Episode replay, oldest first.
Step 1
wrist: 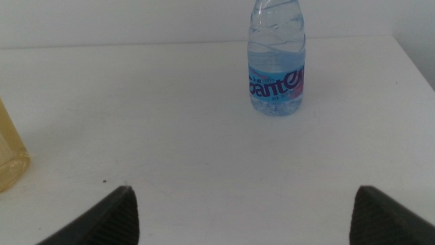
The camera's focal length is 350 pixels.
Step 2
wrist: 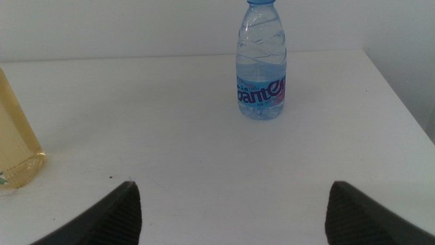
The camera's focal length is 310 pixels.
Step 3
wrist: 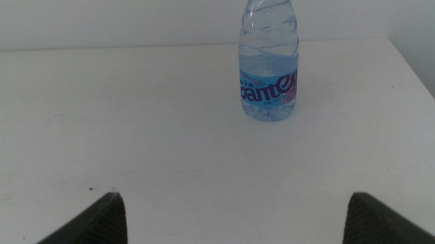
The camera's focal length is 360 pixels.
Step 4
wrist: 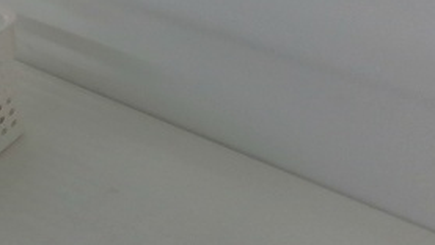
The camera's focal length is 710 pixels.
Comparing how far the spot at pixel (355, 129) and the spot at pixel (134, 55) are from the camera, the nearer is the spot at pixel (355, 129).
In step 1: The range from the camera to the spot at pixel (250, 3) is 57cm.
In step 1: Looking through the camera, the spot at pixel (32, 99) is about 50cm away.
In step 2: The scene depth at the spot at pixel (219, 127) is 42cm.
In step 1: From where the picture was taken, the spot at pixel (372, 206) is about 10cm away.
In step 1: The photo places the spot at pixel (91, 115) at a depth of 45cm.
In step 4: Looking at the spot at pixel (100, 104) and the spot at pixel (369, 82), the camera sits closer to the spot at pixel (369, 82).
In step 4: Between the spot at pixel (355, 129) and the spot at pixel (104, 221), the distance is 25cm.
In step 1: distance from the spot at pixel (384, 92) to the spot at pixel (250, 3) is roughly 26cm
